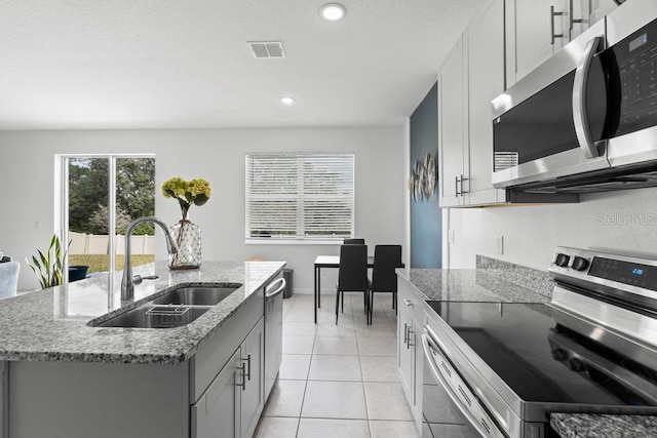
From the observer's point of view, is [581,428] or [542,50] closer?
[581,428]

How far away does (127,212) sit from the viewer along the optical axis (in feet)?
19.4

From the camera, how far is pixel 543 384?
0.79 metres

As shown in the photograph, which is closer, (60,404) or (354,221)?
(60,404)

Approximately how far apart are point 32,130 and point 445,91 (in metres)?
6.49

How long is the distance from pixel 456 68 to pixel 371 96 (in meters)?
1.93

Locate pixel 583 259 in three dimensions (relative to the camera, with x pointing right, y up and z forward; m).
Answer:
(0.95, -0.15, 1.35)

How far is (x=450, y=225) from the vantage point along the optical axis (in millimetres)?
3336

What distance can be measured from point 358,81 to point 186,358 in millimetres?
3310

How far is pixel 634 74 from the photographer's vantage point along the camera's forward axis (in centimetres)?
81

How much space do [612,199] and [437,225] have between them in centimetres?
239

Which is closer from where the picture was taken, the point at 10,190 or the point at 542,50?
the point at 542,50

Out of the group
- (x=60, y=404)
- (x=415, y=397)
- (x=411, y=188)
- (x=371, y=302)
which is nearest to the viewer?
(x=60, y=404)

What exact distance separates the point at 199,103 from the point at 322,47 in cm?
211

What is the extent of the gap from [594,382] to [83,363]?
4.24 feet

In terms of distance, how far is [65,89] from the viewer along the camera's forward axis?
3.90 metres

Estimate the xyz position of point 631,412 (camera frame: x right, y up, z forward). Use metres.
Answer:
(0.56, -0.36, 0.67)

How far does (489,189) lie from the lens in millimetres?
1742

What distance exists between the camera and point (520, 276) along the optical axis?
1.97 m

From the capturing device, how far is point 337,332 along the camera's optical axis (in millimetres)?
3744

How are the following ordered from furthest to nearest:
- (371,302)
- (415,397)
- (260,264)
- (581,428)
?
1. (371,302)
2. (260,264)
3. (415,397)
4. (581,428)

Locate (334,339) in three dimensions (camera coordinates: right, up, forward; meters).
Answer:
(0.06, -1.18, 3.56)

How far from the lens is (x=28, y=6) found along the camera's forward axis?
2.37 metres
